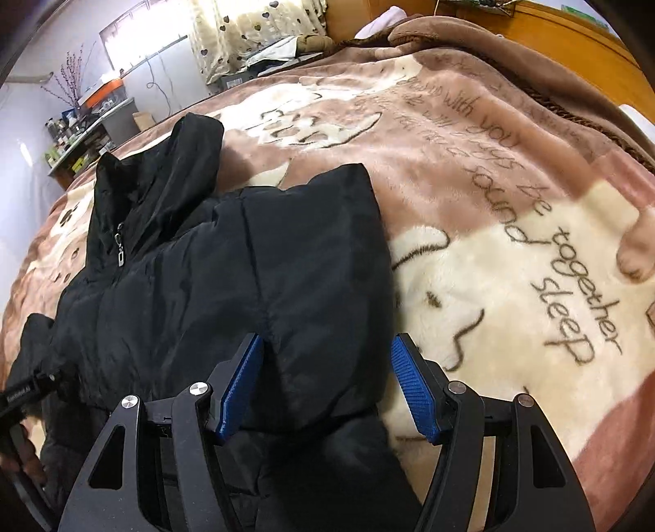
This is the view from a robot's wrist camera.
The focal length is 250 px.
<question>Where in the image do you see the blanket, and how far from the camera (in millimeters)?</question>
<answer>x=512, y=229, 193 millimeters</answer>
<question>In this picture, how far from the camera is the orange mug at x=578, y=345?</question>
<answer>orange mug not visible</answer>
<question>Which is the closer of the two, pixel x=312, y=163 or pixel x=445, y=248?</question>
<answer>pixel x=445, y=248</answer>
